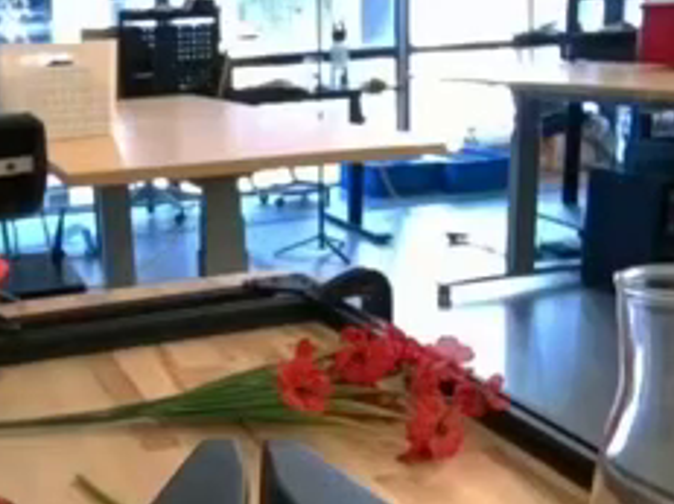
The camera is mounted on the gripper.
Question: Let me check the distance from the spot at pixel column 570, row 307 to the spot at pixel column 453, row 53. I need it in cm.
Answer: 202.8

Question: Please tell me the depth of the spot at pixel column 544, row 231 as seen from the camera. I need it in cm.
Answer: 422.1

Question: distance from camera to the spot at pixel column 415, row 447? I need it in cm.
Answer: 56.1

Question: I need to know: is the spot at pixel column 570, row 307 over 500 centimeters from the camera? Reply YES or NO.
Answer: NO

